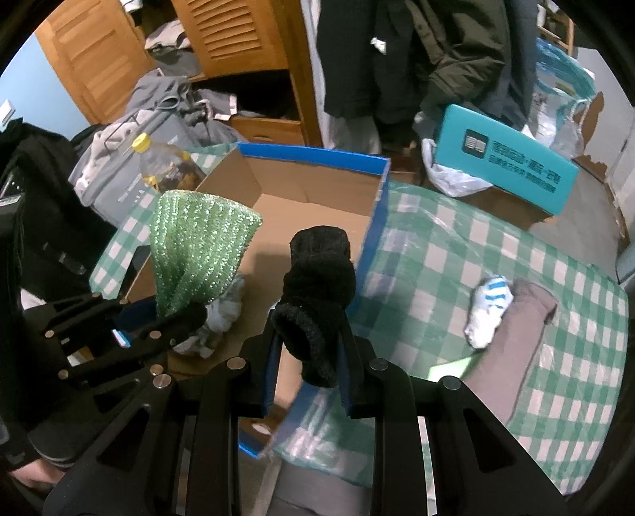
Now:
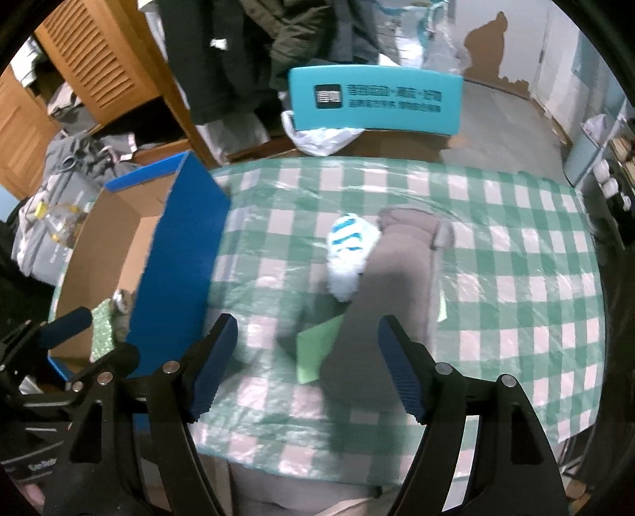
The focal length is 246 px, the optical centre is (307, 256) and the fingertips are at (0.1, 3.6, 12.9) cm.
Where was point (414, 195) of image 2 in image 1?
[533, 269]
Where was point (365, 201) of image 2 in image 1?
[500, 262]
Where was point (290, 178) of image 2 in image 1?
[446, 217]
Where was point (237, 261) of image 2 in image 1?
[394, 285]
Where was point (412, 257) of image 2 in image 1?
[533, 326]
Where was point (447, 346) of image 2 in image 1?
[524, 399]
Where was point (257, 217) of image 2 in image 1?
[416, 246]
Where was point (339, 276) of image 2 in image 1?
[482, 326]
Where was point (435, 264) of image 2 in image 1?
[542, 336]
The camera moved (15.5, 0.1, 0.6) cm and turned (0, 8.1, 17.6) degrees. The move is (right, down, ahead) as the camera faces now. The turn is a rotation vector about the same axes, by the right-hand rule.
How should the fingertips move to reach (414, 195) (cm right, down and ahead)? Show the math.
Match in image 1: (533, 269)
Lens distortion: too large to triangulate
Depth by eye ≈ 29.6 cm
Right of the camera ≈ 14.3 cm
Down from the camera ≈ -8.1 cm
Offset = (right, down, depth) - fingertips = (14.3, -8.1, 29.6) - (0.1, 3.6, 12.9) = (14.2, -11.7, 16.7) cm
Would closing now pinch that exact spot? no
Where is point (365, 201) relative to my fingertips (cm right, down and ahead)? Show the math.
Match in image 1: (500, 262)
Lens distortion: too large to triangulate
Depth by eye ≈ 30.8 cm
Right of the camera ≈ 7.6 cm
Down from the camera ≈ -7.3 cm
Offset = (right, down, depth) - fingertips = (7.6, -7.3, 30.8) - (0.1, 3.6, 12.9) = (7.5, -10.9, 17.9) cm
Would closing now pinch that exact spot? no
